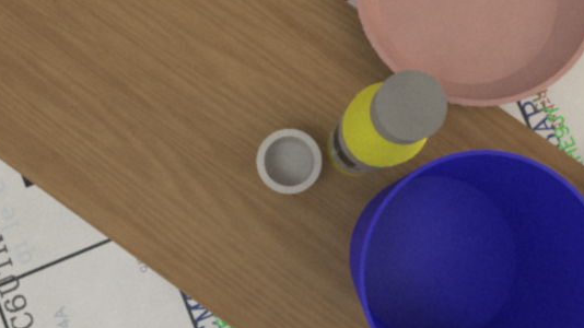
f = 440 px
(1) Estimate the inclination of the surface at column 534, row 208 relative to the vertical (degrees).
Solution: 5 degrees
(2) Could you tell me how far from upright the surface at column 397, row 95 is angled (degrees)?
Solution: 90 degrees
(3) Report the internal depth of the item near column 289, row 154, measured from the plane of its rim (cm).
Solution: 2.1 centimetres
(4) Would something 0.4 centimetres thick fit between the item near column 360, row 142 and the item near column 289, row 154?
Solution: yes
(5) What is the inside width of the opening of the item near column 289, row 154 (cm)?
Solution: 3.4 centimetres
